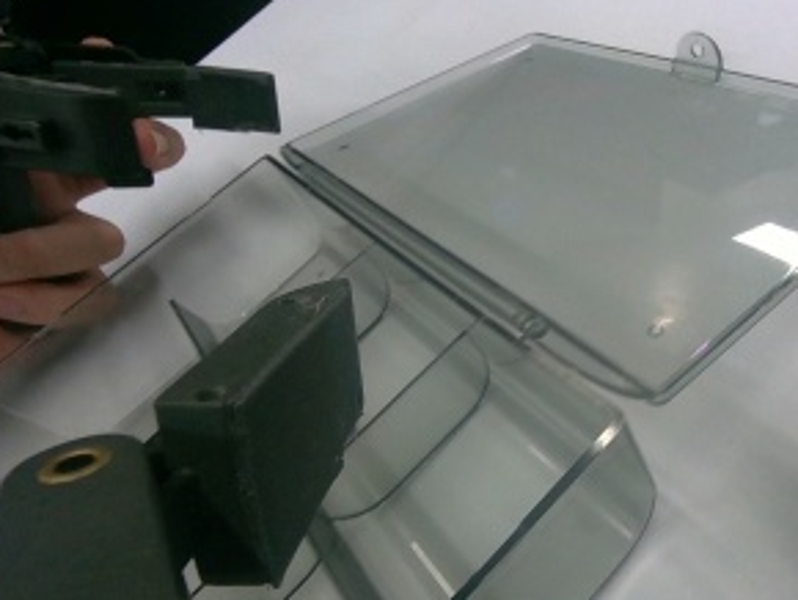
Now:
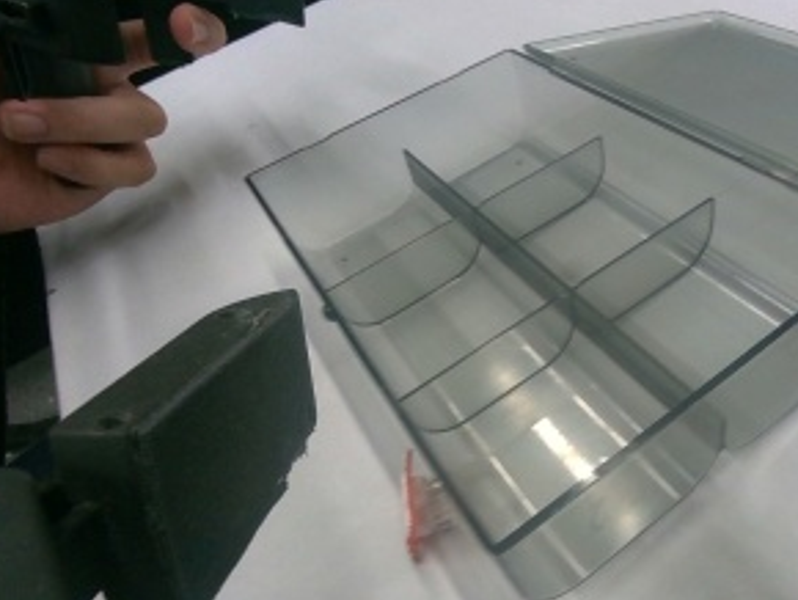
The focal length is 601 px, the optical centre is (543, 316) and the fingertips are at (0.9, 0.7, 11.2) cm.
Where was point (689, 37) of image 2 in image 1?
[505, 72]
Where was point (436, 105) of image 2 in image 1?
[205, 233]
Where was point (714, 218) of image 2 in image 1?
[481, 348]
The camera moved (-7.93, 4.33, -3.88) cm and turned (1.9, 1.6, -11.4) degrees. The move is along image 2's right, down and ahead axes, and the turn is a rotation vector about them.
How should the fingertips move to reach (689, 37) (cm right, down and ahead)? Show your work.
Same point in image 1: (505, 72)
Lens distortion: small
With the camera's turn undone = (505, 72) rotated by (-1.9, -1.6, 11.4) degrees = (535, 90)
Disparity in x = 535 - 689 = -154 px
Pixels from centre = 535 - 543 = -8 px
Depth = (focal length * move right - pixels from centre * move ahead) / disparity = (601 * (-7.93) - (-8) * (-3.88)) / (-154) = (-4765.93 - 31.04) / (-154) = -4796.97 / (-154) = 31.1 cm
Right of the camera = (x - centre x) * depth / focal length = (689 - 543) * 31.1 / 601 = 7.6 cm
Down from the camera = (y - centre y) * depth / focal length = (37 - 316) * 31.1 / 601 = -14.4 cm
Offset = (right, down, depth) - fingertips = (7.6, -14.4, 31.1) - (0.9, 0.7, 11.2) = (6.7, -15.1, 19.9) cm
Is that point where the fingertips would close? no
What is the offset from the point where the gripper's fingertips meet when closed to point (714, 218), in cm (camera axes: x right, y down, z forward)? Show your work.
Same point in image 1: (481, 348)
Lens distortion: small
With the camera's turn undone = (481, 348) rotated by (-1.9, -1.6, 11.4) degrees = (457, 353)
Disparity in x = 457 - 714 = -257 px
Pixels from centre = 457 - 543 = -86 px
Depth = (focal length * move right - pixels from centre * move ahead) / disparity = (601 * (-7.93) - (-86) * (-3.88)) / (-257) = (-4765.93 - 333.68) / (-257) = -5099.61 / (-257) = 19.8 cm
Right of the camera = (x - centre x) * depth / focal length = (714 - 543) * 19.8 / 601 = 5.6 cm
Down from the camera = (y - centre y) * depth / focal length = (218 - 316) * 19.8 / 601 = -3.2 cm
Offset = (right, down, depth) - fingertips = (5.6, -3.2, 19.8) - (0.9, 0.7, 11.2) = (4.7, -3.9, 8.6) cm
Is that point where the fingertips would close? no
